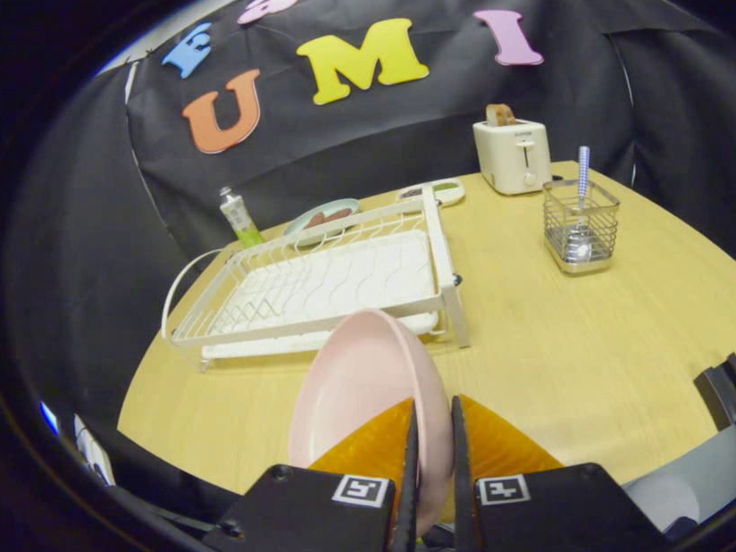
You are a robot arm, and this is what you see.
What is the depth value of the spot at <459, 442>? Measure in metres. 0.087 m.
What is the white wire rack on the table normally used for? Drying dishes
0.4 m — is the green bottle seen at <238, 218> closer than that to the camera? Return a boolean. False
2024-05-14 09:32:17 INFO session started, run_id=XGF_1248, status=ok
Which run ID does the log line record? The run ID is XGF_1248.
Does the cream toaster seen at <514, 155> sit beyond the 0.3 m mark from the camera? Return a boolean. True
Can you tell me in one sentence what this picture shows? A gripper holds a pink dish over a wooden table with a white dish rack, a toaster, a wire basket and some plates, in front of a black backdrop with colourful letters.
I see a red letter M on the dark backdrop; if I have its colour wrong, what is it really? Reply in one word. Yellow
